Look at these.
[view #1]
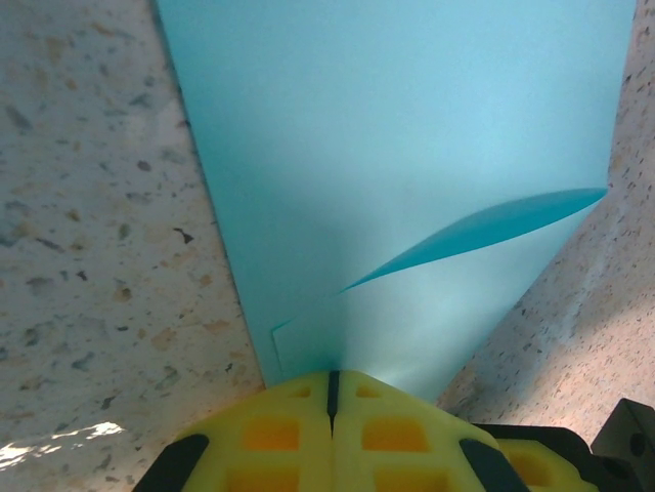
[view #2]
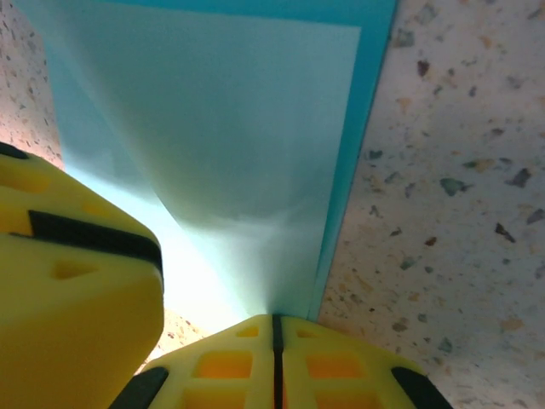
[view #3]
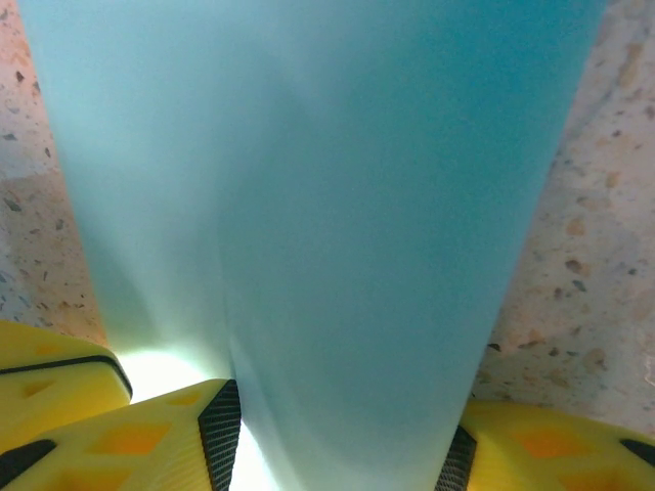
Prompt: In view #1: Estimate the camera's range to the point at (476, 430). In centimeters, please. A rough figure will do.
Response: 6 cm

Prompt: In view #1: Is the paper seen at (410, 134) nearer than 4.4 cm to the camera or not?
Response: no

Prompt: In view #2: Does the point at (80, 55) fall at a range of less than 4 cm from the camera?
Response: no

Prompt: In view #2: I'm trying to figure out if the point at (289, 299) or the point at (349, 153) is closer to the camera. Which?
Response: the point at (349, 153)

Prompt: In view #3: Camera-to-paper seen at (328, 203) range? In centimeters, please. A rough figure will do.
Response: 7 cm

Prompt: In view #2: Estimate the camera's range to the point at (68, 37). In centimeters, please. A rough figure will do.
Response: 9 cm

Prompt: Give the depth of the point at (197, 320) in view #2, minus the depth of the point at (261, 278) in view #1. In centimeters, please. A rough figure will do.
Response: 4 cm

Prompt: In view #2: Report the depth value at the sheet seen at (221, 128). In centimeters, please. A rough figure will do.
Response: 8 cm

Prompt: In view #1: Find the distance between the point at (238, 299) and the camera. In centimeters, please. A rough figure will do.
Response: 7 cm

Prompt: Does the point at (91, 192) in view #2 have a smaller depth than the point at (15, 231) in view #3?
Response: yes

